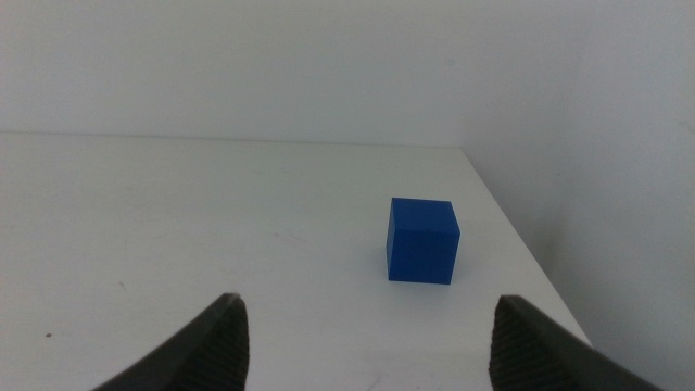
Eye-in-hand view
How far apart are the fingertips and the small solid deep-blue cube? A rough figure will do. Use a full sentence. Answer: The small solid deep-blue cube is located 26 centimeters from the end effector's fingertips.
